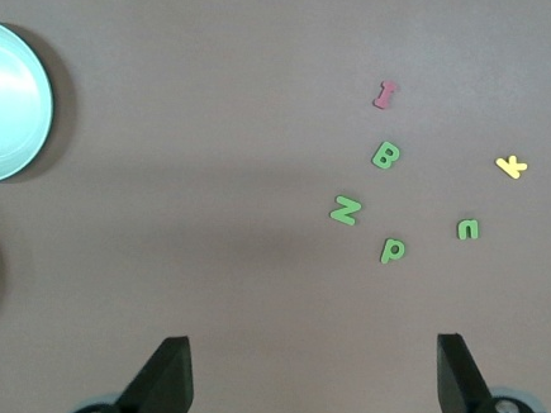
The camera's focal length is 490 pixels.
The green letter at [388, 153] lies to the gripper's right.
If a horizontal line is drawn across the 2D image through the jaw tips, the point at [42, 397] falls below it.
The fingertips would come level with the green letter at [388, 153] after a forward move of 44 centimetres.
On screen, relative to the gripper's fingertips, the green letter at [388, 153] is higher.
